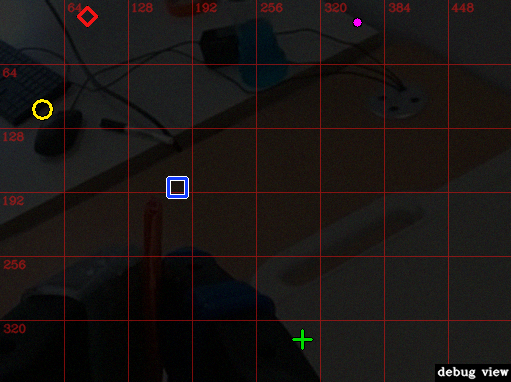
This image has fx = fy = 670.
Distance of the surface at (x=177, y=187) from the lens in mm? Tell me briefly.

About 858 mm from the camera.

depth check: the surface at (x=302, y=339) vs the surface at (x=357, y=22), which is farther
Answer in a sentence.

The surface at (x=357, y=22) is deeper.

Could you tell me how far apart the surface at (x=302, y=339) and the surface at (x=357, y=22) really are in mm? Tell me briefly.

approx 746 mm

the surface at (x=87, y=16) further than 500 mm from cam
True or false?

True.

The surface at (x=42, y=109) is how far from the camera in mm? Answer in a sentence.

It's about 1050 mm away.

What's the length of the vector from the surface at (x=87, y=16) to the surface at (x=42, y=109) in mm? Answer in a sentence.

My estimate is 284 mm.

